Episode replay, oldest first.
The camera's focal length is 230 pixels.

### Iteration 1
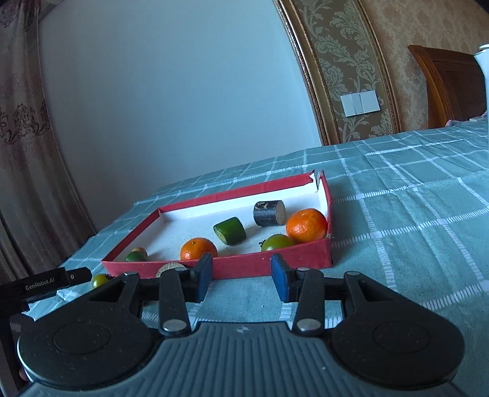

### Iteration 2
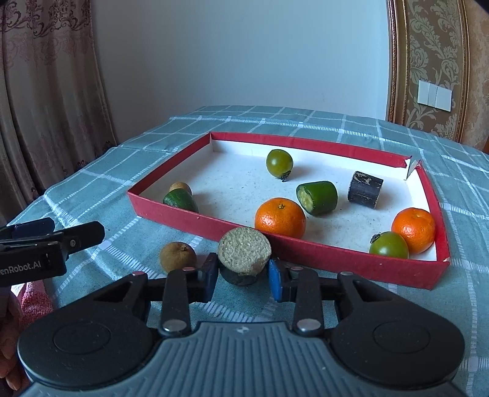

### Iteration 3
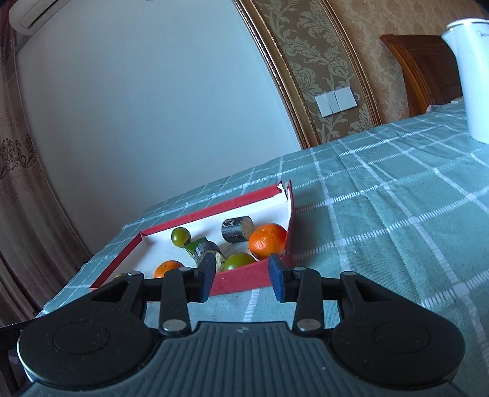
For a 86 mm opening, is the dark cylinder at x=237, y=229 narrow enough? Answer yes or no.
Yes
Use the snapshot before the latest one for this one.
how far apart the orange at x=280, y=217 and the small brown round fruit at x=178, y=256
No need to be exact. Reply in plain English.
Around 85 mm.
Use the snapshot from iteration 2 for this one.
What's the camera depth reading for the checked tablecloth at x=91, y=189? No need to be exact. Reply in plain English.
318 mm.
